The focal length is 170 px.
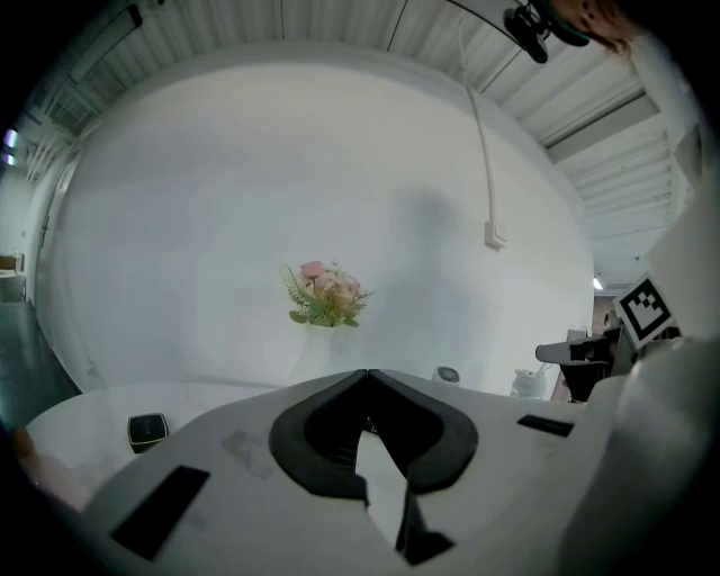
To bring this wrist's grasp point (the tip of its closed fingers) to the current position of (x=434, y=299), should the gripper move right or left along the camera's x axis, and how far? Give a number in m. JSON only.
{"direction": "right", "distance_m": 0.204}

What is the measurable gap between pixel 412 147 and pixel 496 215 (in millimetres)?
415

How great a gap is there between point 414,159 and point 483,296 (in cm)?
52.1

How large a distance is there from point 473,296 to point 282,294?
0.57m

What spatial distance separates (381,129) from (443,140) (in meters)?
0.26

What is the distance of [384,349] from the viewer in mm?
442

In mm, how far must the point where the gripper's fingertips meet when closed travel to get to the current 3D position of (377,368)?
368

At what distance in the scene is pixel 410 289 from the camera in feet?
1.51

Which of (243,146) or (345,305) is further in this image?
(243,146)

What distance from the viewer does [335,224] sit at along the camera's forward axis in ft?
1.39

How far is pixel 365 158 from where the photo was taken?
0.44 meters

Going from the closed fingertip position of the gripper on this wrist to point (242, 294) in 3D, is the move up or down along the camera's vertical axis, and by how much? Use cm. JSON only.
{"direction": "up", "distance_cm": 3.6}

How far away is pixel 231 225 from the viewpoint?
1.207 ft

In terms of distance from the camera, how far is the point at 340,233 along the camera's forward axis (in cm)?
42.4

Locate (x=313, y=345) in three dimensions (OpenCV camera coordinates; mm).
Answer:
(-125, 149, 408)

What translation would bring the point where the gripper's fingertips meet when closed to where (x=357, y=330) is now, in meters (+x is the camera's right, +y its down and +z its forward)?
(-0.022, 0.058, 0.320)

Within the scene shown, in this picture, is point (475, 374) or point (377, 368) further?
point (475, 374)

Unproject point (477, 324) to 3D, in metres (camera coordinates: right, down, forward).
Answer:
(0.390, 0.128, 0.506)

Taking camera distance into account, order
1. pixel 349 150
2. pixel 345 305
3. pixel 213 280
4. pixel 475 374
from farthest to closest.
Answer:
pixel 475 374 > pixel 349 150 > pixel 213 280 > pixel 345 305

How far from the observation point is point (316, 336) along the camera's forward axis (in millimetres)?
412

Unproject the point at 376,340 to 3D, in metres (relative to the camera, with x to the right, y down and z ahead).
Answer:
(0.037, 0.142, 0.439)

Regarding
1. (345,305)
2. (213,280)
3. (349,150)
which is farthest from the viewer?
(349,150)

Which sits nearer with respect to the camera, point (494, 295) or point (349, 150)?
point (349, 150)

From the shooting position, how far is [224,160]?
1.177 feet

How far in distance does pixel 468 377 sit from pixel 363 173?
746 mm

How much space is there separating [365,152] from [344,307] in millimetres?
474

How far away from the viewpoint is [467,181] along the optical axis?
0.52 meters
